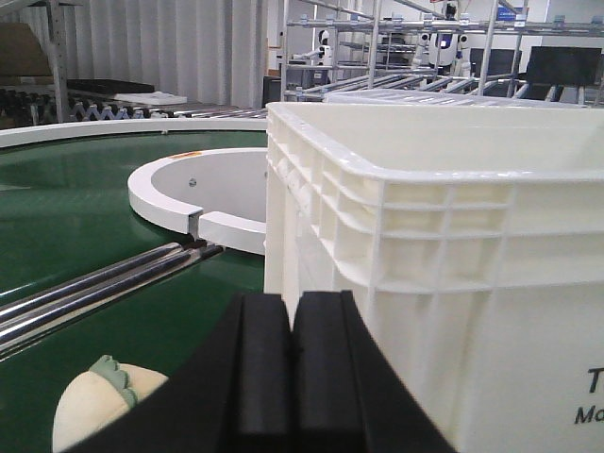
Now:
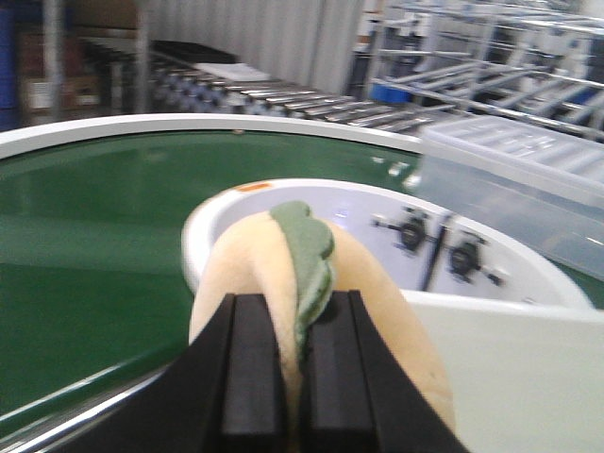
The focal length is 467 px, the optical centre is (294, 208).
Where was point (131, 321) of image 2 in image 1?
[89, 239]
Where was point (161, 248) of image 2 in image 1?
[107, 200]
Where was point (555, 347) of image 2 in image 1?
[408, 127]
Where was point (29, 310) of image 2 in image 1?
out of view
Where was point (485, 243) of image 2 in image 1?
hidden
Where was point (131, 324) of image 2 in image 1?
[89, 241]
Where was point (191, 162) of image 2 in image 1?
[122, 152]
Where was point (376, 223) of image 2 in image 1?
hidden
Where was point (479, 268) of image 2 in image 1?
hidden
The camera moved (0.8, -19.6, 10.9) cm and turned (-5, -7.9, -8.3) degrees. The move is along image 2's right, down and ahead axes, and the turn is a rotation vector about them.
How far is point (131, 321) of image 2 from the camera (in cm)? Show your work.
Same point in image 1: (89, 239)
Lens distortion: small
Without the rotation = (89, 239) rotated by (5, 7.9, 8.3) degrees = (162, 174)
Disparity in y = 174 - 321 = -147 px
Pixels from centre = 174 - 208 = -34 px
Depth = (focal length × move down - pixels from centre × move ahead) / disparity = (467 × (-19.6) - (-34) × 10.9) / (-147) = (-9153.2 - (-370.6)) / (-147) = -8782.6 / (-147) = 59.7 cm
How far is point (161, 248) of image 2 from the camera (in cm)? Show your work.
Same point in image 1: (107, 200)
Lens distortion: small
Without the rotation = (107, 200) rotated by (5, 7.9, 8.3) degrees = (183, 139)
Disparity in y = 139 - 248 = -109 px
Pixels from centre = 139 - 208 = -69 px
Depth = (focal length × move down - pixels from centre × move ahead) / disparity = (467 × (-19.6) - (-69) × 10.9) / (-109) = (-9153.2 - (-752.1)) / (-109) = -8401.1 / (-109) = 77.1 cm
